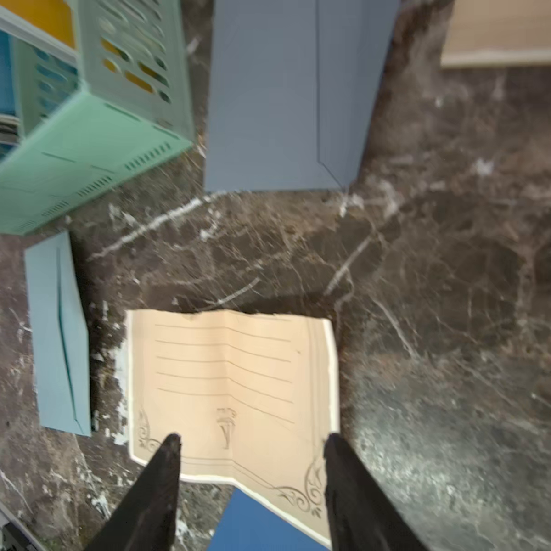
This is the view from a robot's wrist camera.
If the camera swivels sideways, in which direction, right or left, does the envelope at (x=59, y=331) get centred before it is lost?
=> Left.
Pulling the green file organizer at (x=108, y=119) toward the side edge of the photo it's farthest from: right or left?
=> Right.
